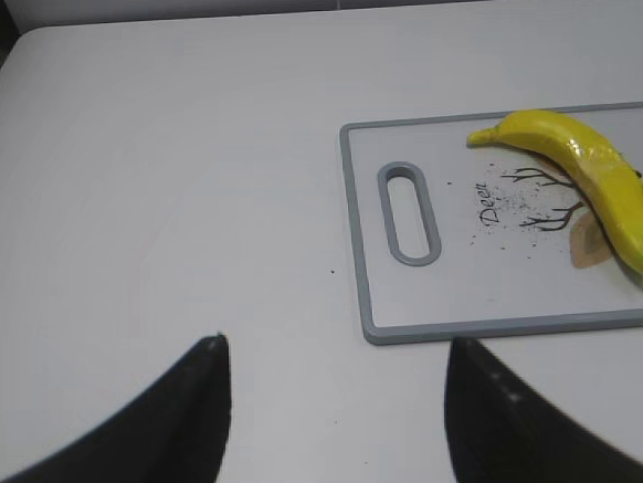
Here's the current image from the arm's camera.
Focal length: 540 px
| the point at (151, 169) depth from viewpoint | 483 mm |
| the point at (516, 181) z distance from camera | 446 mm |
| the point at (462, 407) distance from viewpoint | 106 mm |
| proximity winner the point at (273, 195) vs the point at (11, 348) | The point at (11, 348) |
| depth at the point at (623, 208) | 389 mm |
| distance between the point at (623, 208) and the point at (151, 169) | 380 mm |
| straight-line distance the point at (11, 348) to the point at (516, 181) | 398 mm |
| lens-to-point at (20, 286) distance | 410 mm |
